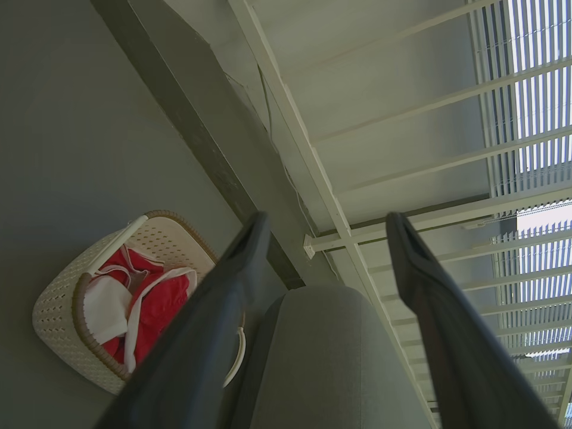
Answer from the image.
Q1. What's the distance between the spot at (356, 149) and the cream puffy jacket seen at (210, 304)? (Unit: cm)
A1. No cream puffy jacket in view

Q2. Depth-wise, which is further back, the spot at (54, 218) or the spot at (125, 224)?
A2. The spot at (125, 224)

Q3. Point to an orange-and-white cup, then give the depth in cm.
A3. No orange-and-white cup in view

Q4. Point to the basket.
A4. (56, 309)

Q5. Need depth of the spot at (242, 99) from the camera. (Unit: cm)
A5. Roughly 96.1 centimetres

